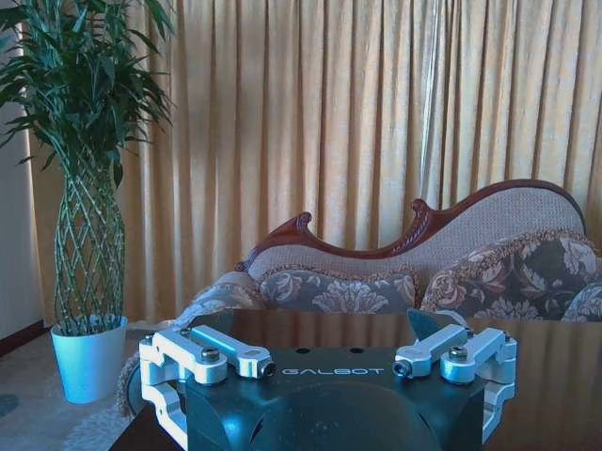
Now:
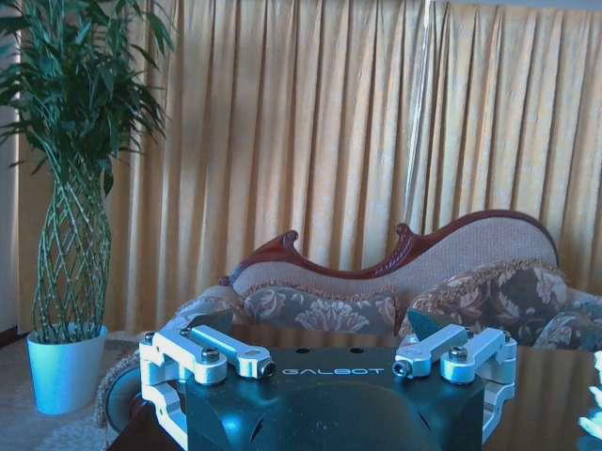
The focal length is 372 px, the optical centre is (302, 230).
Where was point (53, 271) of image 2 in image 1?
[70, 264]
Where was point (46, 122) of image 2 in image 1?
[51, 115]
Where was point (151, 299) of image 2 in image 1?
[169, 288]
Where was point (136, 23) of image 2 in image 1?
[135, 8]
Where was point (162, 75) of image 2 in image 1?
[164, 61]
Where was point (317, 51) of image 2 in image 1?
[322, 24]
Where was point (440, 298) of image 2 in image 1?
[461, 274]
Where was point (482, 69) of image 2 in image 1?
[497, 32]
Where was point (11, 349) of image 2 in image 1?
[39, 341]
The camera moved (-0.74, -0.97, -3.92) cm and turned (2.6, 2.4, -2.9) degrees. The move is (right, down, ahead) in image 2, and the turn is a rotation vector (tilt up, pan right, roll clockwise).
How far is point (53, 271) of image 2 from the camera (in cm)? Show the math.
Same point in image 1: (70, 264)
Lens distortion: small
With the camera's turn undone = (70, 264) rotated by (-2.6, -2.4, 2.9) degrees = (45, 270)
Parallax in x = 45 - 53 = -8 px, too small to triangulate
Depth ≈ 170.6 cm
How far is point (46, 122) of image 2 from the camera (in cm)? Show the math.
Same point in image 1: (51, 115)
Lens distortion: small
With the camera's turn undone = (51, 115) rotated by (-2.6, -2.4, 2.9) degrees = (37, 117)
Parallax in x = 37 - 46 = -9 px, too small to triangulate
Depth ≈ 161.1 cm
